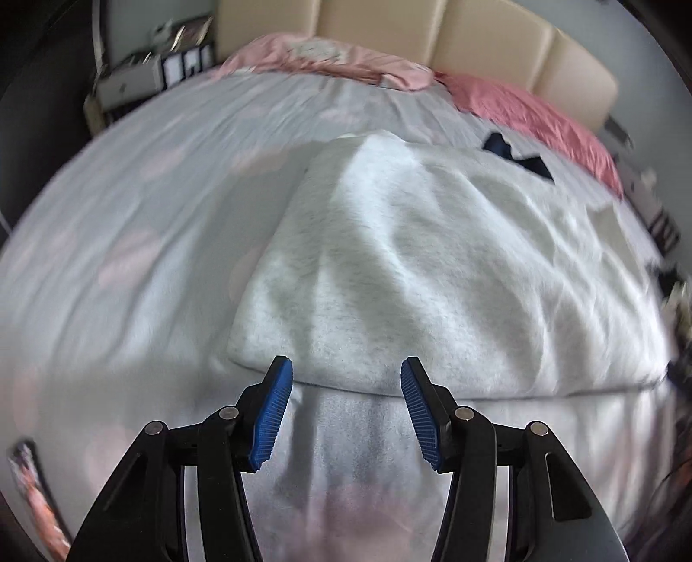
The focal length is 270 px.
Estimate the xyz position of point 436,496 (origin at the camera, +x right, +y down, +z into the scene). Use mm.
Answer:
(51, 116, 111)

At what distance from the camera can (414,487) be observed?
11.5cm

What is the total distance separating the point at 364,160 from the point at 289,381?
17.1 cm

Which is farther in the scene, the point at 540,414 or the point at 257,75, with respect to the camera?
the point at 257,75

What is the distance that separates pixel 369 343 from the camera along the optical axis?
13.8cm

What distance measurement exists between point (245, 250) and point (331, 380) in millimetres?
121

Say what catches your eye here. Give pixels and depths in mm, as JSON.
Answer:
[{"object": "bed", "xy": [143, 207], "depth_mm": 215}, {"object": "light grey heathered garment", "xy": [389, 268], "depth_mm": 144}]

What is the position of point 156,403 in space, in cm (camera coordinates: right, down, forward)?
(-11.7, 7.0, 12.3)

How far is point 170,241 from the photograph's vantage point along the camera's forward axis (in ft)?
0.637

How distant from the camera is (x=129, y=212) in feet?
0.690

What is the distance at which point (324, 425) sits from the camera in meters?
0.132

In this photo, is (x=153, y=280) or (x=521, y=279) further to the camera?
(x=153, y=280)

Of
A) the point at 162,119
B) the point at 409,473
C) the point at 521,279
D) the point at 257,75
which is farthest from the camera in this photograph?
the point at 257,75

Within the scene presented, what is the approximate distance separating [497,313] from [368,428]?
98 millimetres

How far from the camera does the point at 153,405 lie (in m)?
0.122

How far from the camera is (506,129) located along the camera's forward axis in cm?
50.8

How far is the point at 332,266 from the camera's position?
0.491 ft

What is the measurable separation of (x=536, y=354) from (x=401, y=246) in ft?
0.355
